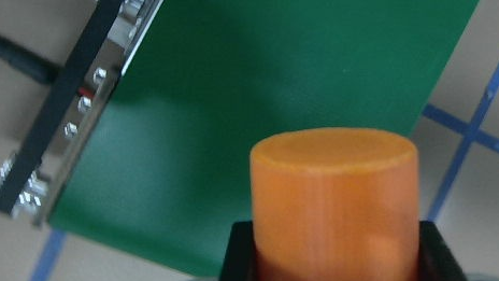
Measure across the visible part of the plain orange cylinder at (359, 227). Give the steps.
Physical size ≈ 4.3 cm
Endpoints: (254, 227), (417, 227)
Apparent size = 417 - 254 = 163 px
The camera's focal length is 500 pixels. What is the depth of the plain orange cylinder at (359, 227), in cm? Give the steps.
Distance from the camera = focal length × physical size / apparent size = 500 × 4.3 / 163 = 13.2 cm
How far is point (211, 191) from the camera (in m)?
0.244
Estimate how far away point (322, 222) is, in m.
0.122
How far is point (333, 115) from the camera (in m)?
0.257
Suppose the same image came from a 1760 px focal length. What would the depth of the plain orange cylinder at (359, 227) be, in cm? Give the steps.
Distance from the camera = focal length × physical size / apparent size = 1760 × 4.3 / 163 = 46.4 cm
